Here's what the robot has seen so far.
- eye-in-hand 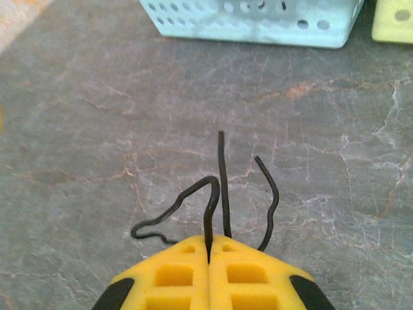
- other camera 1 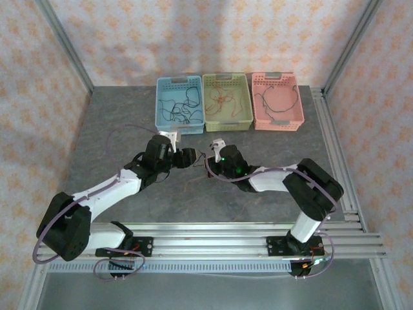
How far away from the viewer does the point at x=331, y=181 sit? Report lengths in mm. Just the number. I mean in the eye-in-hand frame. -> 150
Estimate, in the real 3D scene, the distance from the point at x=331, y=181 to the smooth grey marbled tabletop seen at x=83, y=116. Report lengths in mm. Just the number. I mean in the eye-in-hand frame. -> 247
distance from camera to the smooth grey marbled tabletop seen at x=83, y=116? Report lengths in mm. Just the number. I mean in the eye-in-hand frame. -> 271
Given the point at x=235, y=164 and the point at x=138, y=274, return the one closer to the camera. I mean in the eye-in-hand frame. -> point at x=138, y=274
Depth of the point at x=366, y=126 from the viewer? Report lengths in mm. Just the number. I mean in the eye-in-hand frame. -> 158
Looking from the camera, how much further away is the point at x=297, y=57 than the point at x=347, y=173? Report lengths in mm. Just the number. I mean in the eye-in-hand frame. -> 55
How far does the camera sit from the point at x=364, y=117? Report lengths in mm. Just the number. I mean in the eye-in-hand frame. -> 161
